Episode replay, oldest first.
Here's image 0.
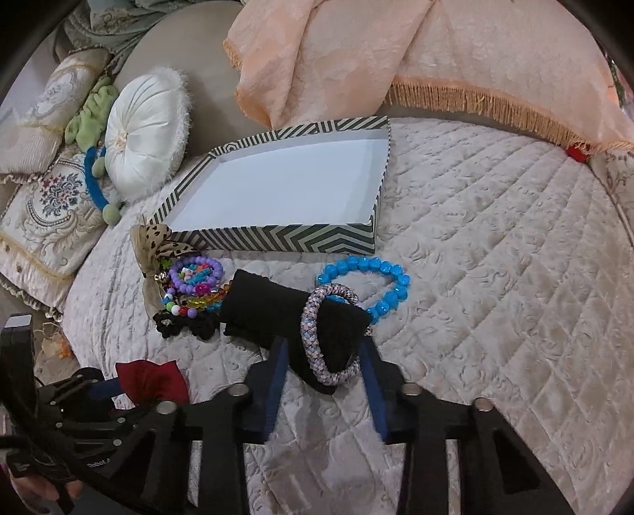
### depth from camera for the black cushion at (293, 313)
Around 13.8 cm.

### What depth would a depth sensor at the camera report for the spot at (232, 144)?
37.4 cm or so.

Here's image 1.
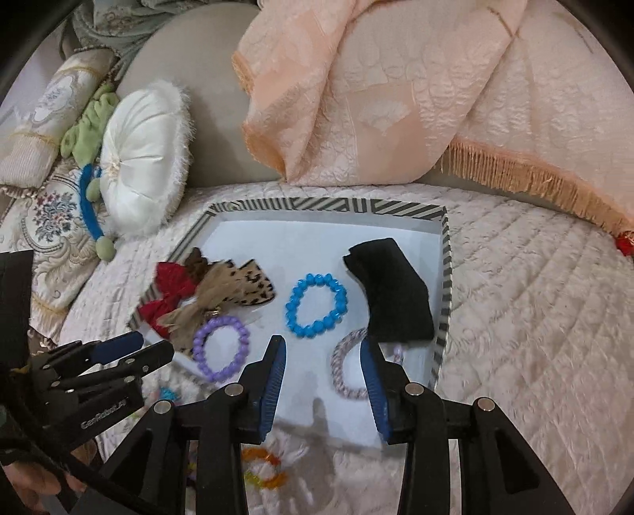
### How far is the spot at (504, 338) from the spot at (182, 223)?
Around 53.0 cm.

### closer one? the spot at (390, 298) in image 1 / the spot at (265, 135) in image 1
Looks like the spot at (390, 298) in image 1.

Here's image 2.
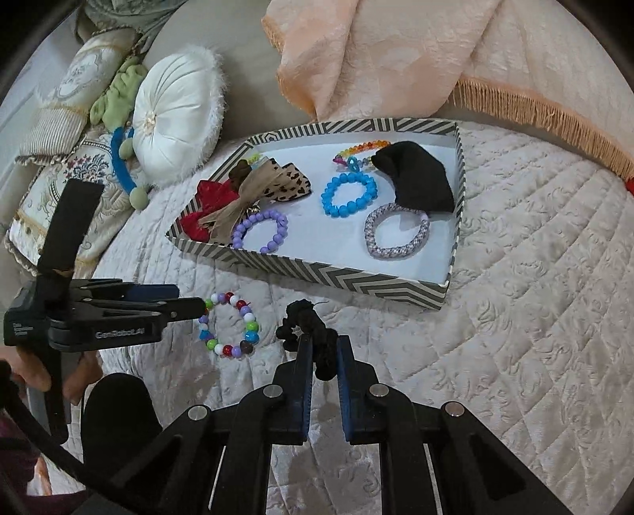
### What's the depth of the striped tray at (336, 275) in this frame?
16.5 cm.

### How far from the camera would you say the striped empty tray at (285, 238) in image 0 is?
It's roughly 20.3 cm from the lens.

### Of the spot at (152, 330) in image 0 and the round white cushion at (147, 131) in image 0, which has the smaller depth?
That would be the spot at (152, 330) in image 0.

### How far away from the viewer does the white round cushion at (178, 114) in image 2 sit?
I'd estimate 36.5 cm.

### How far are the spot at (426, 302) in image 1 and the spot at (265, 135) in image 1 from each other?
Best guess: 33.0 cm.

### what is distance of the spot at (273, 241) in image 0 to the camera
Looks like 21.3 cm.

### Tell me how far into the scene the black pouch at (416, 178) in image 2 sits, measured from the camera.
Roughly 17.6 cm.

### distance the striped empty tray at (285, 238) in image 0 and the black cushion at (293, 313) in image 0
About 8.6 cm.

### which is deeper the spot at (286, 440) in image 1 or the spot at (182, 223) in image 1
Probably the spot at (182, 223) in image 1.

